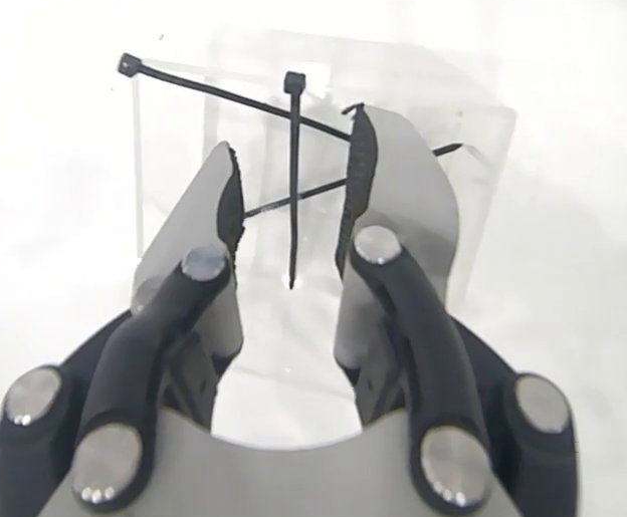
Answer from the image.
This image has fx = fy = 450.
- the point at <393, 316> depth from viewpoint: 78 mm.
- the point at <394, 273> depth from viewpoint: 76 mm.
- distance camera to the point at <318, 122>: 129 mm.
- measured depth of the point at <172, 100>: 151 mm.
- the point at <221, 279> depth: 80 mm.
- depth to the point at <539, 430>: 76 mm.
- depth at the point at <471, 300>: 161 mm.
